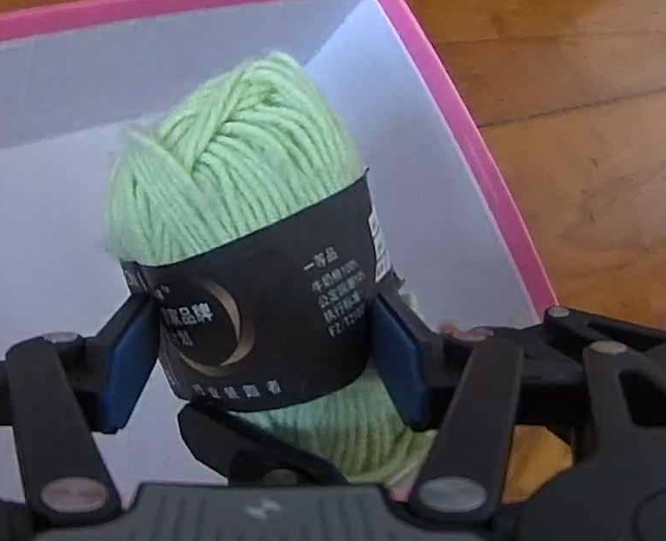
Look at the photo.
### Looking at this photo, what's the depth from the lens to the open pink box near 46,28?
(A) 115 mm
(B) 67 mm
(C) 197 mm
(C) 197 mm

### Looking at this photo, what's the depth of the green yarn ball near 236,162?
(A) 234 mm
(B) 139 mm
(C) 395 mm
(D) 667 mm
(B) 139 mm

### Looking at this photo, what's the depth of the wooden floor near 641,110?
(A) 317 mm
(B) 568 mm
(B) 568 mm

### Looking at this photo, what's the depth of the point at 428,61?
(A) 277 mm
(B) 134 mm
(A) 277 mm

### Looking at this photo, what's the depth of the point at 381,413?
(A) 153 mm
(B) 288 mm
(A) 153 mm

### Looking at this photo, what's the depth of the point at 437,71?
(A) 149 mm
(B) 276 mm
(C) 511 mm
(B) 276 mm

